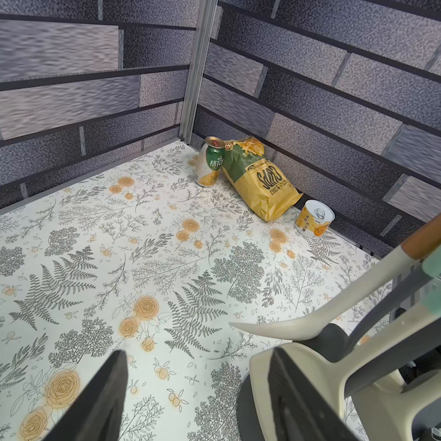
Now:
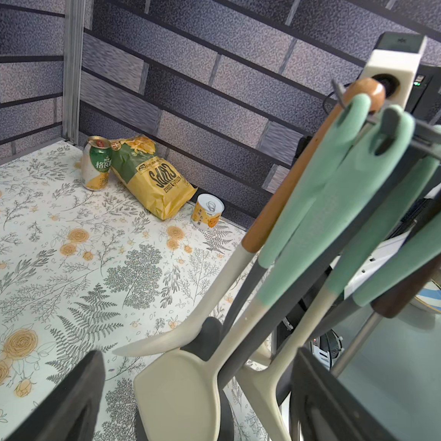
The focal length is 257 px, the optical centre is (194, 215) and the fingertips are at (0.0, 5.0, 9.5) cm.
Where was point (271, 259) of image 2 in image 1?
out of view
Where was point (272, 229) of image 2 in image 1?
out of view
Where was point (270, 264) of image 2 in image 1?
[438, 272]
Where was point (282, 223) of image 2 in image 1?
out of view
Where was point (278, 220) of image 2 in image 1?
out of view
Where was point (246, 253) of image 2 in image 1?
[407, 258]
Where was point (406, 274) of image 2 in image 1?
out of view
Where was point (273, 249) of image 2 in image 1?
out of view
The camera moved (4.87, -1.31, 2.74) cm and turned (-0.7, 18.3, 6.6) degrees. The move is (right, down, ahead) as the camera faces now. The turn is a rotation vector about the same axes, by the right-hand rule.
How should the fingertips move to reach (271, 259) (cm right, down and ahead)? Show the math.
In image 1: out of view, so can't triangulate
Depth: about 17.2 cm
Right of the camera: about 5.2 cm
Down from the camera: about 2.8 cm
Offset = (right, down, depth) - fingertips = (5.2, 2.8, 17.2) - (0.0, 5.0, 9.5) = (5.2, -2.2, 7.7) cm
Is that point where the fingertips would close? no
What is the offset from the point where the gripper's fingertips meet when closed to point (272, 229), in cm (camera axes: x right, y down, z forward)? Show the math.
In image 1: out of view, so can't triangulate
Depth: about 17.2 cm
Right of the camera = (x - centre x) * depth / focal length = (272 - 194) * 17.2 / 257 = 5.2 cm
Down from the camera = (y - centre y) * depth / focal length = (229 - 215) * 17.2 / 257 = 0.9 cm
Offset = (right, down, depth) - fingertips = (5.2, 0.9, 17.2) - (0.0, 5.0, 9.5) = (5.2, -4.1, 7.7) cm
Is that point where the fingertips would close? no
